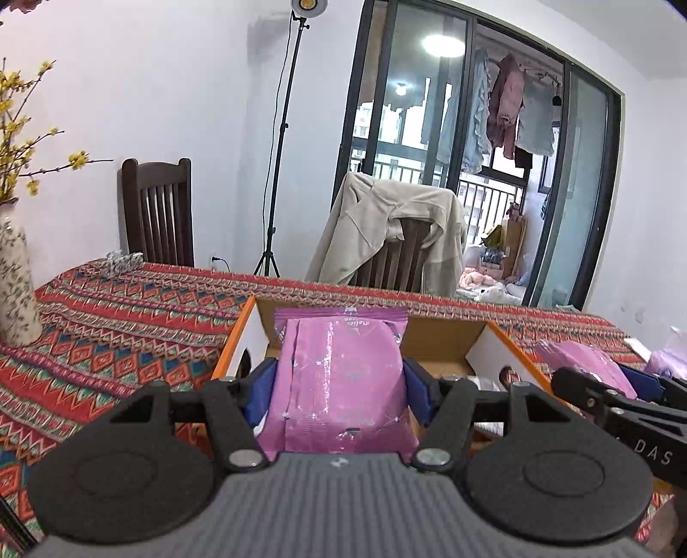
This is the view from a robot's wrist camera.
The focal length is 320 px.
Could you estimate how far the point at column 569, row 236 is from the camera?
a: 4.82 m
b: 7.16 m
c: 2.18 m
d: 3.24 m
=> c: 2.18 m
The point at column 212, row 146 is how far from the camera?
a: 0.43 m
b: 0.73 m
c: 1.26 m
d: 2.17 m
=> c: 1.26 m
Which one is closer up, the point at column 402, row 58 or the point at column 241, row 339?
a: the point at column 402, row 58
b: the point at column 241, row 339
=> b: the point at column 241, row 339
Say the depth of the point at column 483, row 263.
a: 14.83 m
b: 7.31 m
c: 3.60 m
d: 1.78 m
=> c: 3.60 m
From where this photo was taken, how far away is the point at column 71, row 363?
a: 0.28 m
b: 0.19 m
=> a: 0.28 m
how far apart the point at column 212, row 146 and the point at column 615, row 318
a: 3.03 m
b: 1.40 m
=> a: 3.03 m
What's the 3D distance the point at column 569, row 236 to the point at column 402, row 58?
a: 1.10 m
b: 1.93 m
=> b: 1.93 m
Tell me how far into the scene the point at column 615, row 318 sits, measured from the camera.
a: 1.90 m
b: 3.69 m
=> a: 1.90 m
